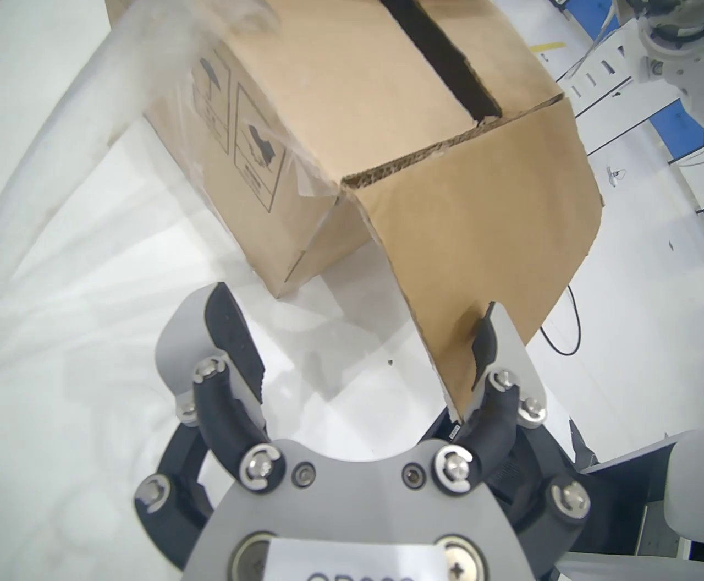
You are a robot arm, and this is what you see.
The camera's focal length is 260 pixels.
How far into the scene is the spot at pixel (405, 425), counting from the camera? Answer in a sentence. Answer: It's 9.9 inches away.
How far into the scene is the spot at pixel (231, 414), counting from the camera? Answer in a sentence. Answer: It's 2.8 inches away.
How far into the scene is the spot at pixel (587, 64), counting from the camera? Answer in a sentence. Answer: It's 73.3 inches away.
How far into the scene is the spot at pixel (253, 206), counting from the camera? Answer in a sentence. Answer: It's 5.9 inches away.
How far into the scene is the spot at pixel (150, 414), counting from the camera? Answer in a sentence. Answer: It's 6.9 inches away.
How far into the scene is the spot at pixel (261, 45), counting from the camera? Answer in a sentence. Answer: It's 3.8 inches away.
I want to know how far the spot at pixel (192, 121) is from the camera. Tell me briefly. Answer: Roughly 5.9 inches from the viewpoint.
